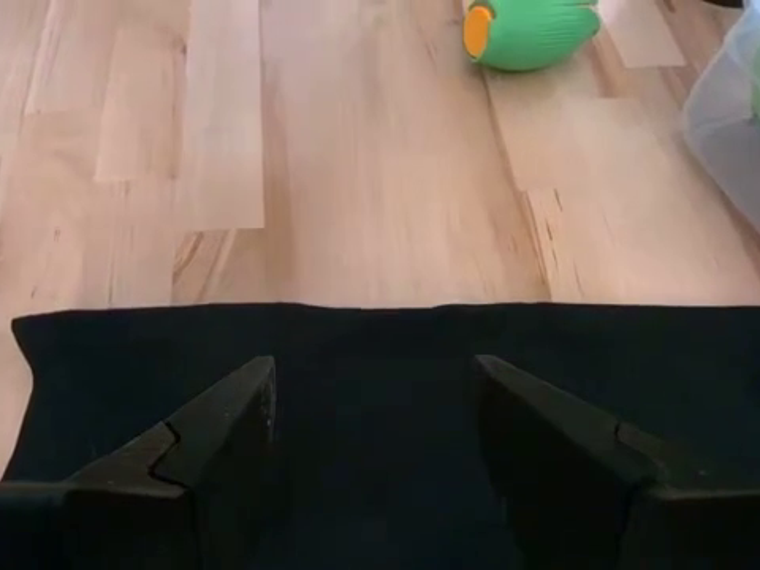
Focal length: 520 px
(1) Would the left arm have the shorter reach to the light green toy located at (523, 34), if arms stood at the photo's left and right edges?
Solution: No
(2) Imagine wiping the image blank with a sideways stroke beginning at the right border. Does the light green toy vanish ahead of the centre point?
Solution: Yes
